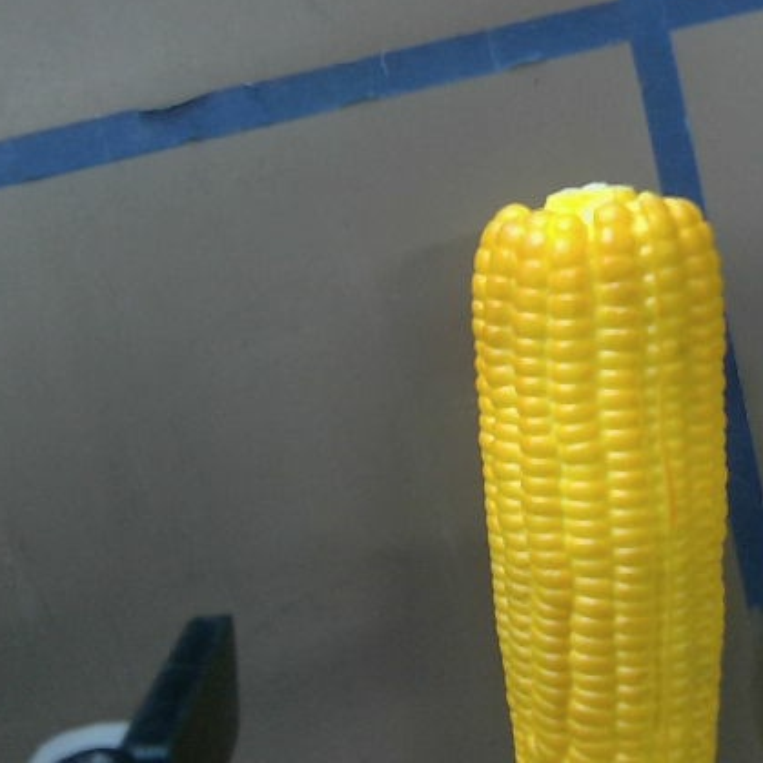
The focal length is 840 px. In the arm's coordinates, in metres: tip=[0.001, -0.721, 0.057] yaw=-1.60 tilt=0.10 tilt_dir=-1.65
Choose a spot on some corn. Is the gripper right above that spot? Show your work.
Corn: pixel (594, 284)
Where the gripper would land: (451, 544)
Gap right in the picture ≈ 0.021 m
Gap up in the picture ≈ 0.066 m
Picture right, in the arm's axes = (cos(yaw), sin(yaw)) = (cos(-1.60), sin(-1.60)) = (-0.029, -1.000)
Picture up, in the arm's axes = (-sin(yaw), cos(yaw)) = (1.000, -0.029)
Move = gap right × picture right + gap up × picture up = 0.021 × (-0.029, -1.000) + 0.066 × (1.000, -0.029) = (0.065, -0.023) m
New position = tip + move = (0.001, -0.721) + (0.065, -0.023) = (0.066, -0.744) m
Distance to move = √(0.065² + (-0.023)²) = 0.069 m
Lined up (within 0.02 m)? 0.069 ≥ 0.02, so no
